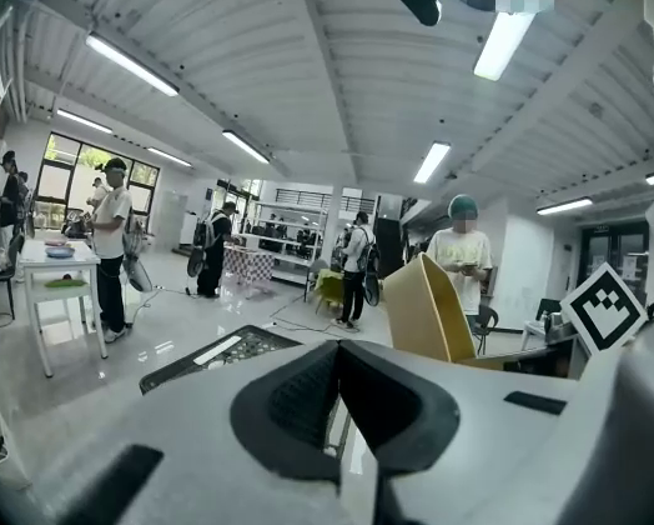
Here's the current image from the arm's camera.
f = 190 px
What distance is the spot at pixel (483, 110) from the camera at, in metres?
1.29 m.

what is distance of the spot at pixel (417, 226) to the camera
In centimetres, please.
534 cm.

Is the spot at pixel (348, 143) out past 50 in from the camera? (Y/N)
Y.

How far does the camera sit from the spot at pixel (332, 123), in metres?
2.35 m.

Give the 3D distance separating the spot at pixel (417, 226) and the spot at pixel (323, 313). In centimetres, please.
410 cm.

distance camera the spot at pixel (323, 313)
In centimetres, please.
308 cm.

